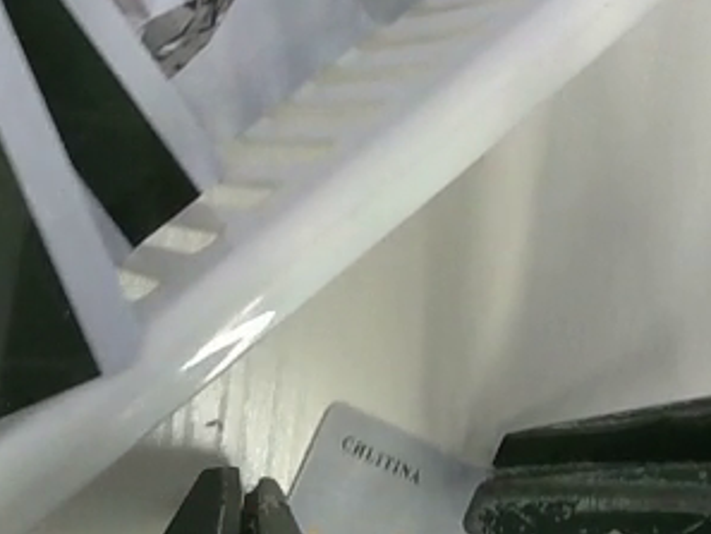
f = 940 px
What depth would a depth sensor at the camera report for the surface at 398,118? 11.7 cm.
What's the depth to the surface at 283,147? 13.2 cm.
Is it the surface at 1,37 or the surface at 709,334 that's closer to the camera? The surface at 1,37.
